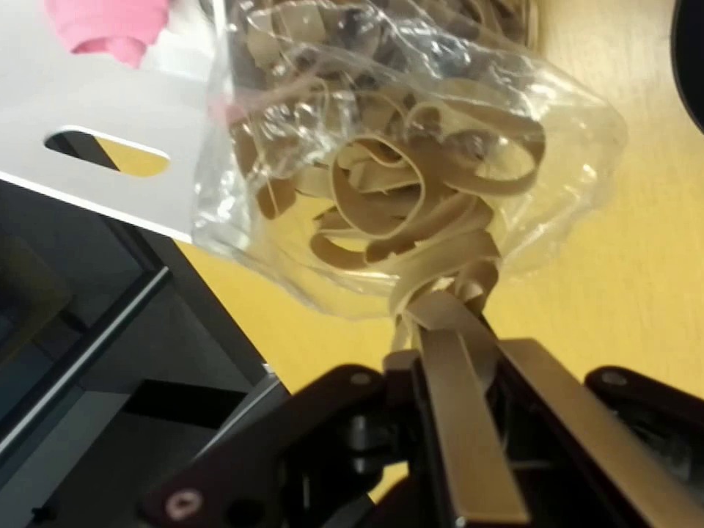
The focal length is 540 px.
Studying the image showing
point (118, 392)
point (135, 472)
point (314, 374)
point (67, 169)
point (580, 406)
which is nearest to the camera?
point (580, 406)

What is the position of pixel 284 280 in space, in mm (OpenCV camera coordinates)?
(-24, 6, 189)

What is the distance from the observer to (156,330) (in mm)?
2917

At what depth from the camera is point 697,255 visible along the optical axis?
1.245 ft

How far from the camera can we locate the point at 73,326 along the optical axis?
10.882 ft

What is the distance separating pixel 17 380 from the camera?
10.207 ft

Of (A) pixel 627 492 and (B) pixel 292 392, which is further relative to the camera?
(B) pixel 292 392

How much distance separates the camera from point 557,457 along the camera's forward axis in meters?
0.10

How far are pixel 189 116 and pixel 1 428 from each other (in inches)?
78.80

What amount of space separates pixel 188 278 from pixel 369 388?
255.8cm

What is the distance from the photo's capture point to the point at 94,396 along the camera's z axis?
3.57m

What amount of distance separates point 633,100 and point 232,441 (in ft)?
1.09

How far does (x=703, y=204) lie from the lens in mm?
355

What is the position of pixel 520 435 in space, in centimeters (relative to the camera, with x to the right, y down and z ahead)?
(3.7, 3.8, 11.9)

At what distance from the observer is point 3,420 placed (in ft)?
6.37

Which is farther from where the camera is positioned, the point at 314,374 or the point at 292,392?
the point at 292,392

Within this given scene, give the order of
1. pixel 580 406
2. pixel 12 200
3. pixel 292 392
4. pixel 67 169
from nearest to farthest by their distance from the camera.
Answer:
pixel 580 406 → pixel 67 169 → pixel 292 392 → pixel 12 200

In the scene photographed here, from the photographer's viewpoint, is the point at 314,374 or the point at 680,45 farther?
the point at 314,374

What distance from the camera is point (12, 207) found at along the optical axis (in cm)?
269.9

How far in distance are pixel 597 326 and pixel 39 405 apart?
213.0cm

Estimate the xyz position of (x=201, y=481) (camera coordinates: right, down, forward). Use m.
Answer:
(-0.024, 0.035, 0.086)

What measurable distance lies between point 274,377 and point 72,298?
2.75m

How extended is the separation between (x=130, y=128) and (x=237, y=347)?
8.090 feet
